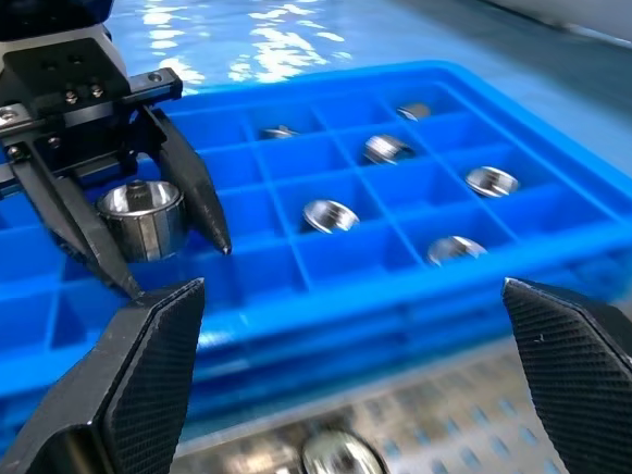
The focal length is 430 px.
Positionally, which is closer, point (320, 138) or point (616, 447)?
point (616, 447)

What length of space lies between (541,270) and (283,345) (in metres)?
0.114

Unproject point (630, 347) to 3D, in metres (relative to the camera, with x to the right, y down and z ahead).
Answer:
(0.050, 0.018, 0.068)

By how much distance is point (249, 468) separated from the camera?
16.6 cm

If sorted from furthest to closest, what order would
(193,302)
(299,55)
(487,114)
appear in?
1. (299,55)
2. (487,114)
3. (193,302)

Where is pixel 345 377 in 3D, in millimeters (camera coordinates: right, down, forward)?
(13, 64, 193)

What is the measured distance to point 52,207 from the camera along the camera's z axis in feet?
0.506

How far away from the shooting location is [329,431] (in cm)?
16.4

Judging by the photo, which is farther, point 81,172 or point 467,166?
point 467,166

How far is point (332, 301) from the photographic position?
0.160 meters

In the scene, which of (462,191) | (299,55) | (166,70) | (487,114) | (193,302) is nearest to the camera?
(193,302)

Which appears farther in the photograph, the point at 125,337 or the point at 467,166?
the point at 467,166

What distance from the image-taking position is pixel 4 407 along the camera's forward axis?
0.136 metres

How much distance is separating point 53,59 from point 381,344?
178mm

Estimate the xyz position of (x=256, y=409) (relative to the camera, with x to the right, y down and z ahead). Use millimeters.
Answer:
(-26, 75, 182)

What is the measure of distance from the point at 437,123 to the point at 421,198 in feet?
0.222

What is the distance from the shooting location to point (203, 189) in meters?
0.181

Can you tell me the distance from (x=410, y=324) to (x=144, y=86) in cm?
15.5

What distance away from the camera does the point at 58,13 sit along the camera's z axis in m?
0.156

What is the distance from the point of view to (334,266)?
0.230 m

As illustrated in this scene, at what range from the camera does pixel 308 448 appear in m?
0.159

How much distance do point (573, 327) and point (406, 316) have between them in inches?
3.95

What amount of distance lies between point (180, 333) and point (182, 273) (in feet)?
0.412
